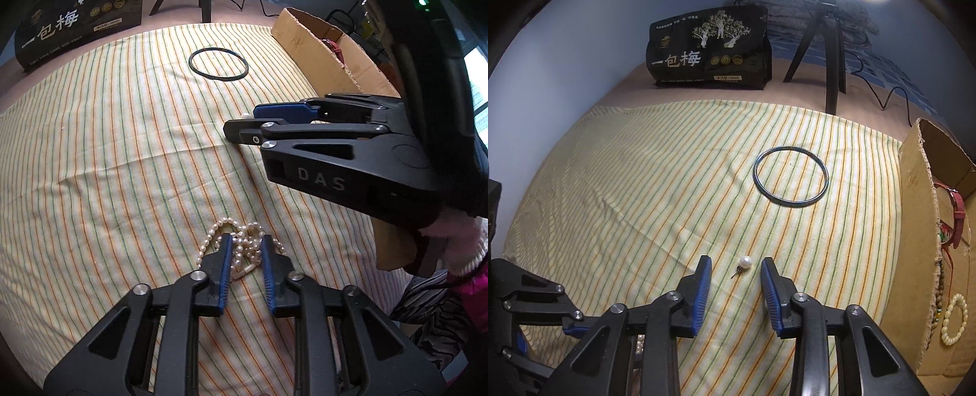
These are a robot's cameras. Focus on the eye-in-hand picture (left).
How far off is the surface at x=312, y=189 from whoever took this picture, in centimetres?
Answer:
~6.9 cm
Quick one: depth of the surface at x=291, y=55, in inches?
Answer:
~8.7 in
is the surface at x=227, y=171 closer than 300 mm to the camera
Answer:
yes
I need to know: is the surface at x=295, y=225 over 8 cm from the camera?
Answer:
yes
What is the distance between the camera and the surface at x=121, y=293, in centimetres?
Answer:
~9.1 cm
